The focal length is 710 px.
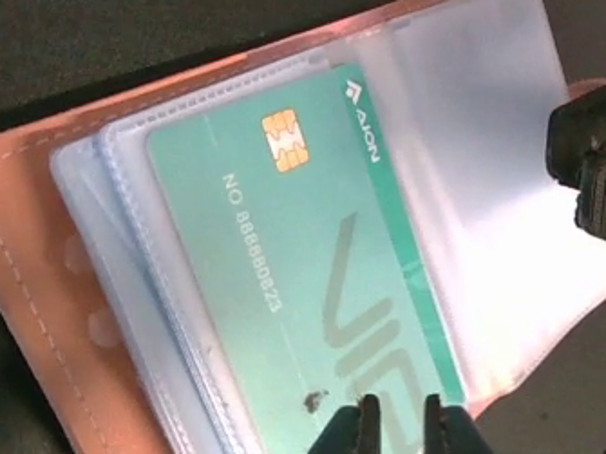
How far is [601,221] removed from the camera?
122 mm

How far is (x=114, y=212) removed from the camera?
0.12 meters

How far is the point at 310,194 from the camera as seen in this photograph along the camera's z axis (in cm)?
14.1

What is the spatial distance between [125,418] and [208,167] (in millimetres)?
44

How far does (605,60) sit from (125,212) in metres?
0.18

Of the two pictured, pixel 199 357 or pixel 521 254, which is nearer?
pixel 199 357

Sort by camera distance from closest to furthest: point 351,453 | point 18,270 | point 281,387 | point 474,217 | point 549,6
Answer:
point 351,453 → point 18,270 → point 281,387 → point 474,217 → point 549,6

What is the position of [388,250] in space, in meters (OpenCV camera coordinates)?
(0.019, 0.005, 0.153)

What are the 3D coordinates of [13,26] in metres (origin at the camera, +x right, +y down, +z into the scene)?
(-0.046, -0.032, 0.119)

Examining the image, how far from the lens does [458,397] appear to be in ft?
0.55

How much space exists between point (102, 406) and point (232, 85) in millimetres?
60

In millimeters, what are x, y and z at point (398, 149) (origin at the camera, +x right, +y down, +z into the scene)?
(21, -17, 156)

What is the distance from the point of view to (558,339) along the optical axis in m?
0.19

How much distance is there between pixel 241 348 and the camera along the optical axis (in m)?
0.13

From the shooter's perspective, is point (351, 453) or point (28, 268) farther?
point (28, 268)

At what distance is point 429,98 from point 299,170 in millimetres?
42

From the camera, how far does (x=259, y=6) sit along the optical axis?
14.7 cm

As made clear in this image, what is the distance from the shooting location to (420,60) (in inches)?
6.33

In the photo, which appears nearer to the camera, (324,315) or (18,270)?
(18,270)

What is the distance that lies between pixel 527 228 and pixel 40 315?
4.75 inches

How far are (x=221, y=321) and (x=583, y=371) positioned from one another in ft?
0.45

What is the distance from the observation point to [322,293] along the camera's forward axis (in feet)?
0.47

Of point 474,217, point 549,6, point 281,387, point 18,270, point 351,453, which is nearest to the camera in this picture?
point 351,453
